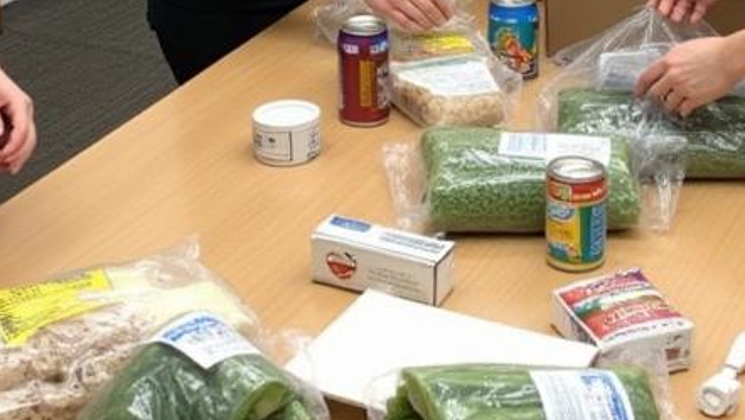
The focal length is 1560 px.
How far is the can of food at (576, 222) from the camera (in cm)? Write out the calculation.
Edge pixels: (576, 156), (574, 273)
Physical size ≈ 12.1 cm
Size in the image = √((576 - 574)² + (273 - 156)²) = 117 px
Distance = focal length × physical size / size in the image = 1560 × 12.1 / 117 = 161.3 cm
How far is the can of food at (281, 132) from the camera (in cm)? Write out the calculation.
Edge pixels: (251, 132), (321, 132)
Physical size ≈ 8.5 cm
Size in the image = 321 - 251 = 70 px
Distance = focal length × physical size / size in the image = 1560 × 8.5 / 70 = 189.4 cm
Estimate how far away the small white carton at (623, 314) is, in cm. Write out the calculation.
Edge pixels: (555, 294), (693, 331)
Physical size ≈ 13.5 cm
Size in the image = √((693 - 555)² + (331 - 294)²) = 143 px
Distance = focal length × physical size / size in the image = 1560 × 13.5 / 143 = 147.3 cm
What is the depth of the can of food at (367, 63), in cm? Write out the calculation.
Edge pixels: (363, 13), (364, 126)
Physical size ≈ 14.3 cm
Size in the image = √((364 - 363)² + (126 - 13)²) = 113 px
Distance = focal length × physical size / size in the image = 1560 × 14.3 / 113 = 197.4 cm
